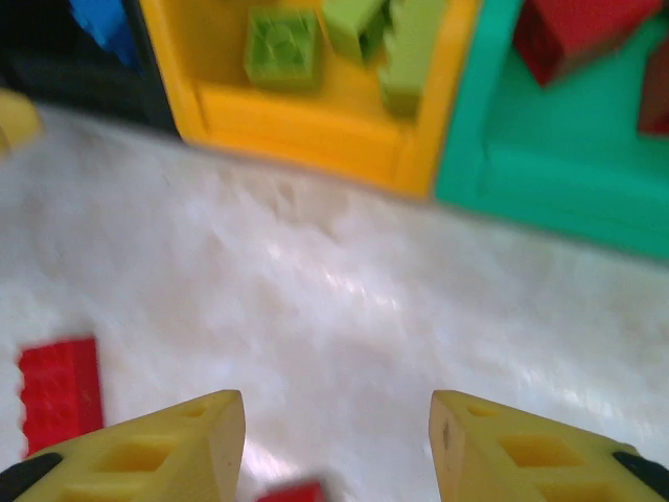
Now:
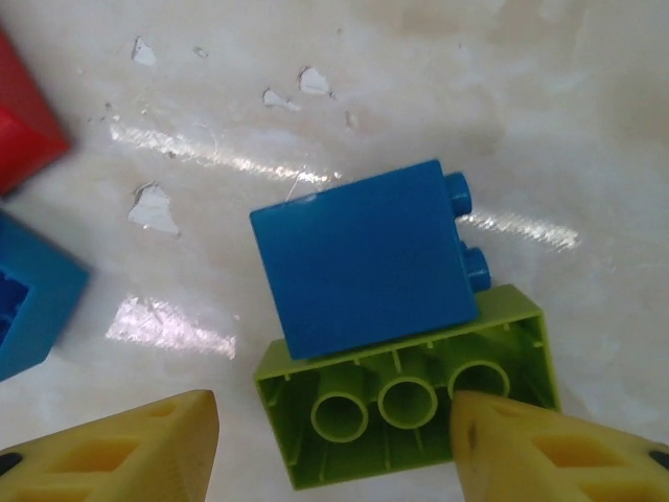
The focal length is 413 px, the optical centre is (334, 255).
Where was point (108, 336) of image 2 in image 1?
out of view
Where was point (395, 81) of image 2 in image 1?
out of view
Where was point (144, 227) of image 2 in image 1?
out of view
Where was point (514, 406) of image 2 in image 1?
on the gripper
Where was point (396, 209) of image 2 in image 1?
out of view
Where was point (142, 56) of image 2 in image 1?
out of view
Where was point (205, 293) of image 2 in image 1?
out of view
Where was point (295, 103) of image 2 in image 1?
out of view
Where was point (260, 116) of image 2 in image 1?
out of view
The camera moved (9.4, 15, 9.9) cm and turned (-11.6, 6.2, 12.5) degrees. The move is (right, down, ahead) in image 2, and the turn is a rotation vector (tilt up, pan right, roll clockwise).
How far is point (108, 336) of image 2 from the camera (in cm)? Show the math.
In image 1: out of view, so can't triangulate
Estimated depth ≈ 12.2 cm
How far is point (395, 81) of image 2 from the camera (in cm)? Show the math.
In image 1: out of view, so can't triangulate
Estimated depth ≈ 10.4 cm
